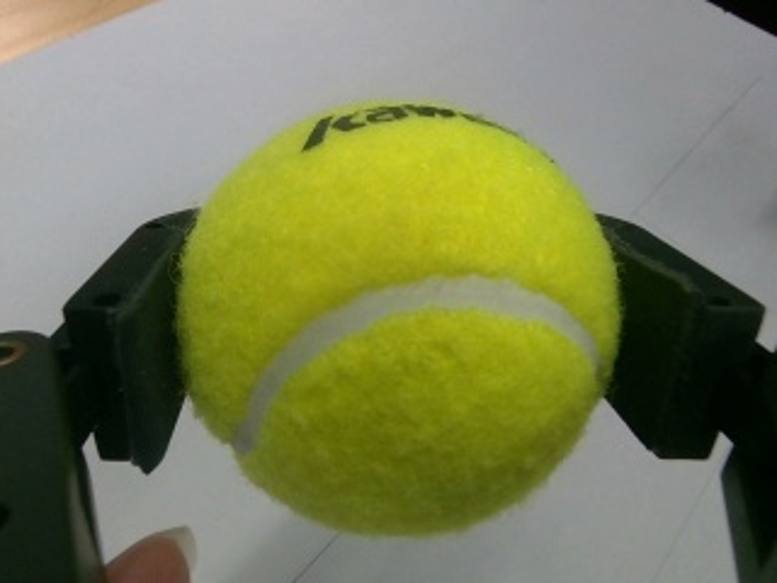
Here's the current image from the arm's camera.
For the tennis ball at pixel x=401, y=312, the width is 6.8 cm.
